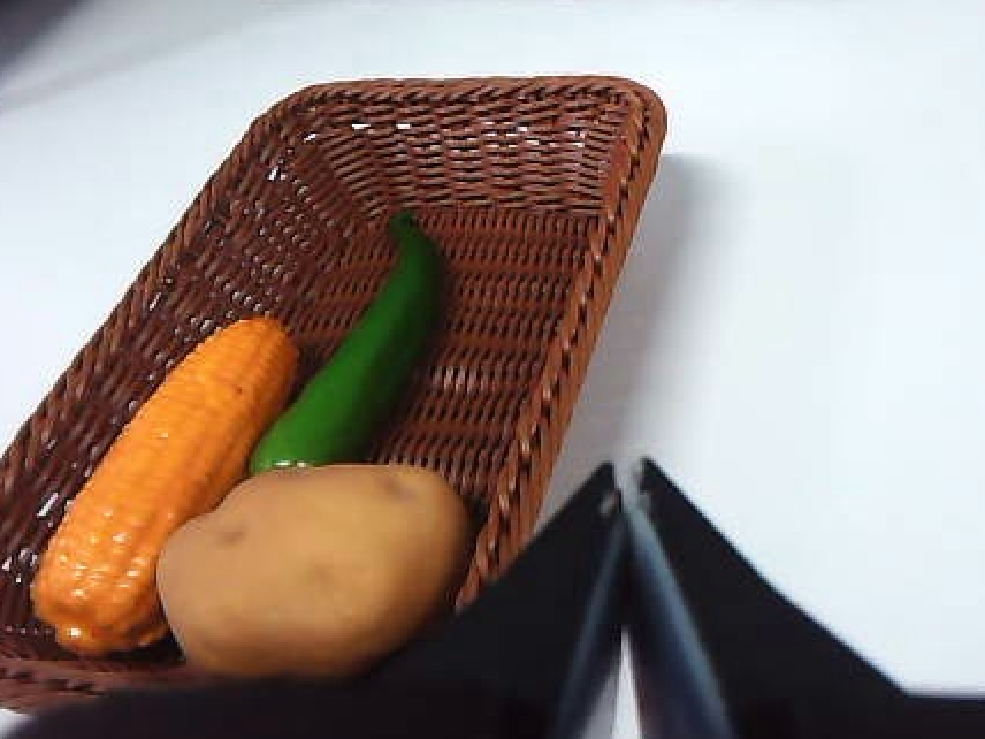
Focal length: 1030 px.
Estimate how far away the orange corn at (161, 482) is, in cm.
35.9
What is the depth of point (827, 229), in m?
0.45
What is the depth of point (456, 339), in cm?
42.6
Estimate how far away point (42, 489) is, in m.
0.36
